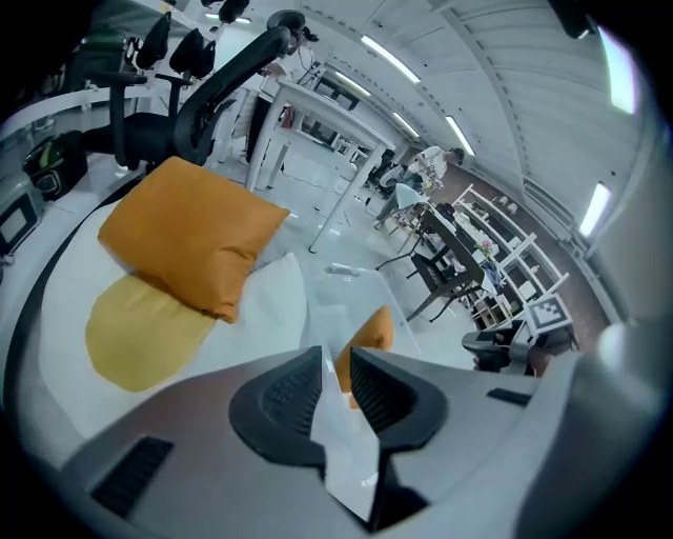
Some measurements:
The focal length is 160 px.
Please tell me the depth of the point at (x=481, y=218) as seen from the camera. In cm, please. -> roughly 289.7 centimetres
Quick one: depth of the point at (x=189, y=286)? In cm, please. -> roughly 29.5 centimetres
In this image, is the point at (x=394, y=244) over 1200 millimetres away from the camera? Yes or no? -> yes
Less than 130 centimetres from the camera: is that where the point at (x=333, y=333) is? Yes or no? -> yes
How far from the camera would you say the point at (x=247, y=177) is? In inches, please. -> roughly 27.5 inches
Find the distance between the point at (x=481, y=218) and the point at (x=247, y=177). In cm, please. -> roughly 453.8 centimetres
